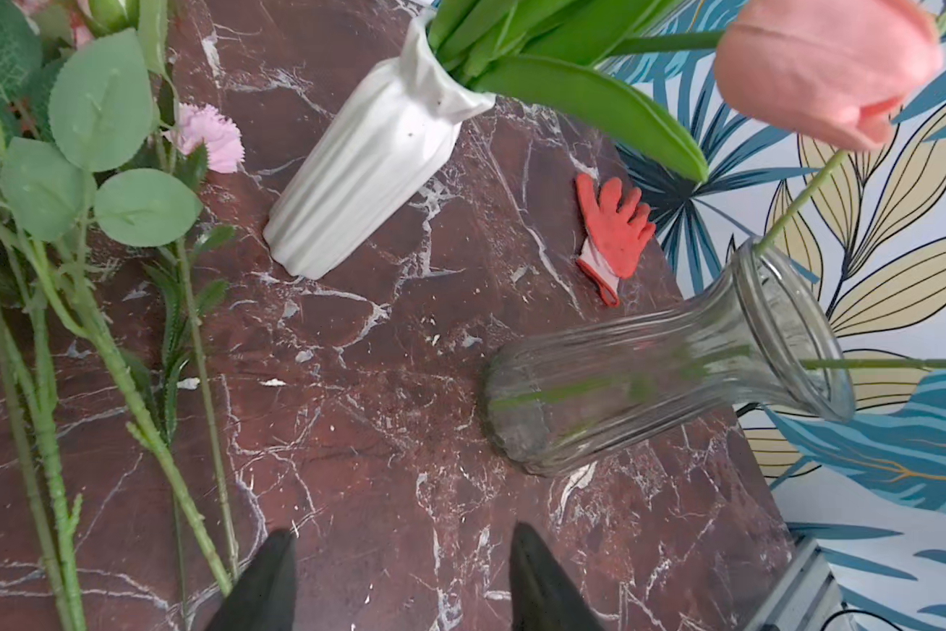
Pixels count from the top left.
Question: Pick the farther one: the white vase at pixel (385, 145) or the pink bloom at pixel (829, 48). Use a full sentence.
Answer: Comparing how far the white vase at pixel (385, 145) and the pink bloom at pixel (829, 48) are from the camera, the farther is the white vase.

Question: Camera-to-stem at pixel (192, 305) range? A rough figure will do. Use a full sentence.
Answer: From where the picture was taken, the stem at pixel (192, 305) is about 0.27 meters away.

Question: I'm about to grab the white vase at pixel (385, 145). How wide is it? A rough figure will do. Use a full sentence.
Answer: The white vase at pixel (385, 145) measures 0.06 meters across.

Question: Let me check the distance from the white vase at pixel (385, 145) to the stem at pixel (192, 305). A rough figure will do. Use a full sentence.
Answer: The stem at pixel (192, 305) lies at a distance from the white vase at pixel (385, 145) of about 0.13 meters.

